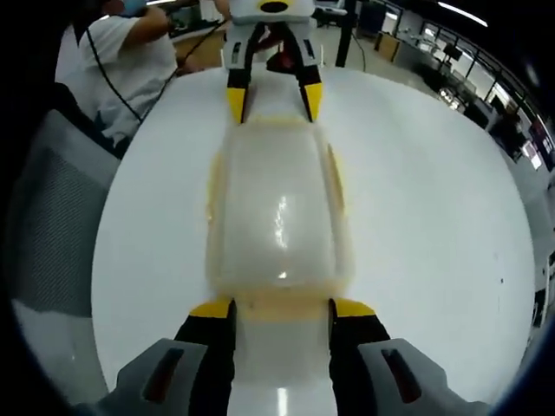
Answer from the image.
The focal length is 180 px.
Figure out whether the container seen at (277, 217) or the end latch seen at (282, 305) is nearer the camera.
the end latch

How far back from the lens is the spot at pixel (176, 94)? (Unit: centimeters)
24.8 cm

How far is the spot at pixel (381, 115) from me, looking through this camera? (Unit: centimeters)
22.5 cm

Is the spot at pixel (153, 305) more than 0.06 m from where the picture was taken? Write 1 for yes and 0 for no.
1

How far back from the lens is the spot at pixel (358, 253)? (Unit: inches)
5.5 in

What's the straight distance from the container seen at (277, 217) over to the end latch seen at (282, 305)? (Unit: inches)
2.8 in

